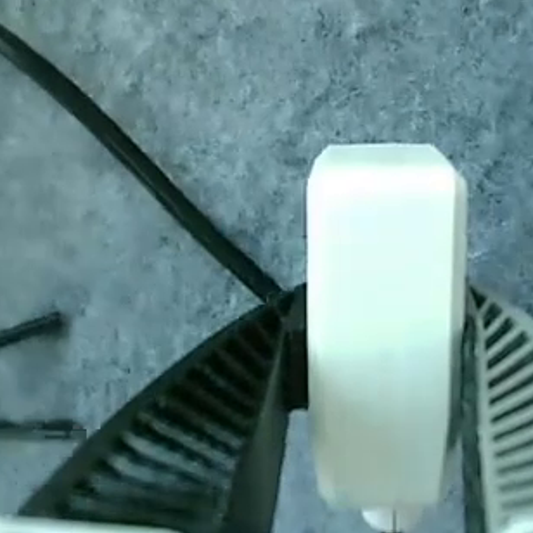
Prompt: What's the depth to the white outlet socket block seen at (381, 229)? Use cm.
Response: 9.9

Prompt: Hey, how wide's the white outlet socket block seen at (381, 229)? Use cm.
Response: 2.0

